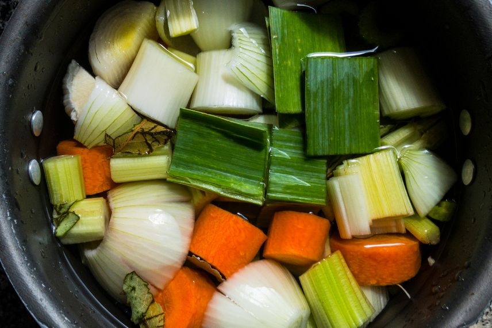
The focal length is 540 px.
(1) Would you say the chopped vegetable @ [295, 48] is wider than 2 cm? (Y/N)
Solution: Y
(2) How wide is the orange carrot piece @ [380, 258], for grasping purposes?
Solution: Around 2.6 cm across.
(3) I'm curious how long the pale green celery @ [335, 294] is.
Solution: 3.8 cm.
